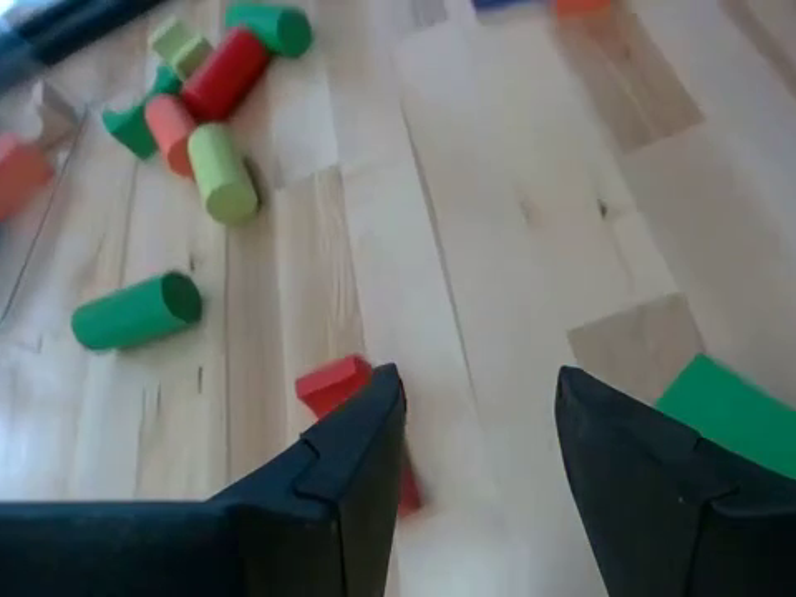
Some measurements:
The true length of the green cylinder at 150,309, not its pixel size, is 6.8 cm.
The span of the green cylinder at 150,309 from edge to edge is 3.0 cm.
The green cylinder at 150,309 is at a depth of 27.5 cm.
